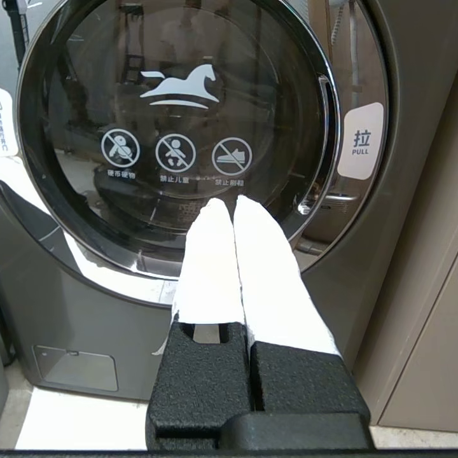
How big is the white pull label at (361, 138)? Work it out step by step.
Physical span ≈ 9.4 cm
Edges: (356, 179), (366, 106)
Span in the image = √((366 − 356)² + (179 − 106)²) = 74 px
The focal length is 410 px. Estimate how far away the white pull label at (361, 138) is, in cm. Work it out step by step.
Depth = focal length × physical span / span in the image = 410 × 9.4 / 74 = 52.1 cm
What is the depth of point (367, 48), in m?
0.468
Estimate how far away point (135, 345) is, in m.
0.762
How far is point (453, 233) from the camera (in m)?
0.572
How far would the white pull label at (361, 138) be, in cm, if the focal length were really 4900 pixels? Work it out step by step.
Depth = focal length × physical span / span in the image = 4900 × 9.4 / 74 = 622.4 cm
